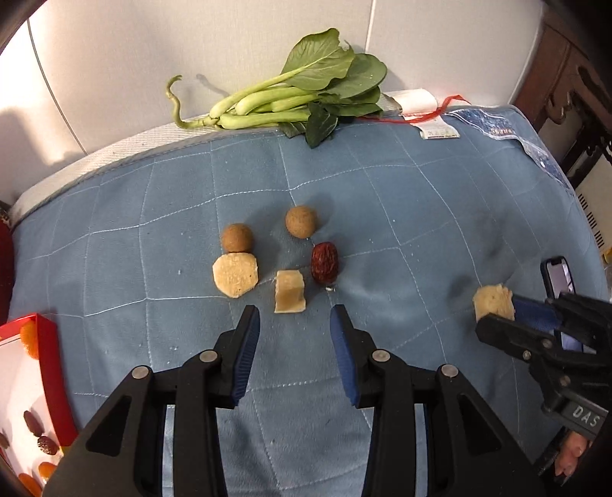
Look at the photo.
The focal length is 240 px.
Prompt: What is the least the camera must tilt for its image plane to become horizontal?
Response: 25°.

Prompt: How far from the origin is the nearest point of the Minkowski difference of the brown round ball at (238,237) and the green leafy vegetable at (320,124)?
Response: 10 cm.

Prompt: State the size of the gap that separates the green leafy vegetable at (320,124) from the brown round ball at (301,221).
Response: 8 cm.

